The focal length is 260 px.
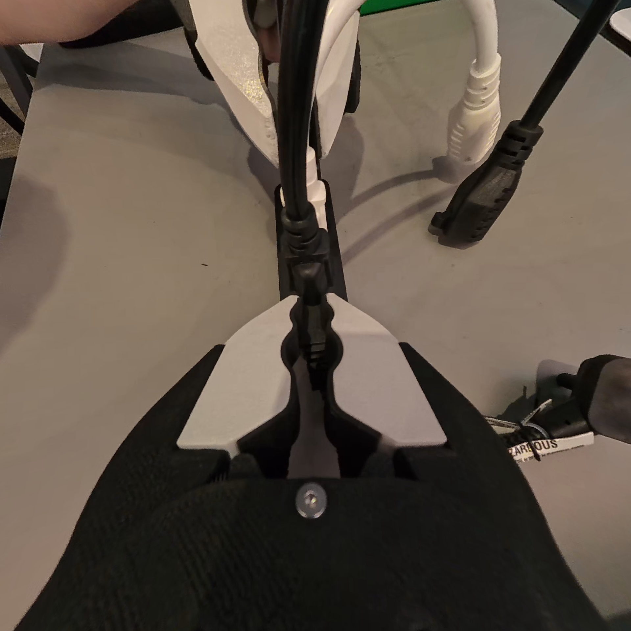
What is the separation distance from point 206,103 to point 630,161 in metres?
0.367

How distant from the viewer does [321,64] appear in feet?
0.320

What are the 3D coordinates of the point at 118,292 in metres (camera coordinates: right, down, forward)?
(-0.139, -0.016, 0.187)

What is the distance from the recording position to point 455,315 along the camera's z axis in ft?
0.546

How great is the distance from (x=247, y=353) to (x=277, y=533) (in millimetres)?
55

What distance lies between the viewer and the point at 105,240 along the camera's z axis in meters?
0.206

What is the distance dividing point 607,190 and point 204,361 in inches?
11.53

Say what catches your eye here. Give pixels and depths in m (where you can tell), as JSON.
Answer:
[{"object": "black connector", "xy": [484, 191], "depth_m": 0.152}, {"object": "narrow black power strip", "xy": [336, 259]}, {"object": "white connector", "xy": [474, 112], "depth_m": 0.151}]

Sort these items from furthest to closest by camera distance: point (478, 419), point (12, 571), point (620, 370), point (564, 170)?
point (564, 170) > point (12, 571) > point (620, 370) > point (478, 419)

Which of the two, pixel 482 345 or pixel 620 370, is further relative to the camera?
pixel 482 345

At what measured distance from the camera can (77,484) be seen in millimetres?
143

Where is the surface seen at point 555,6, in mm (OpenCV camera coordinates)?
(262, -339, 290)

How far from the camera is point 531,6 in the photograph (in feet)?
0.960

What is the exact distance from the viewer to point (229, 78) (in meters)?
0.114

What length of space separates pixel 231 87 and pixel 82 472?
208 millimetres

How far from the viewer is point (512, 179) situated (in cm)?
14.7

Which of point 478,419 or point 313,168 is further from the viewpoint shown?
point 313,168

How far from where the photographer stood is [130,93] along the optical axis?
277 mm
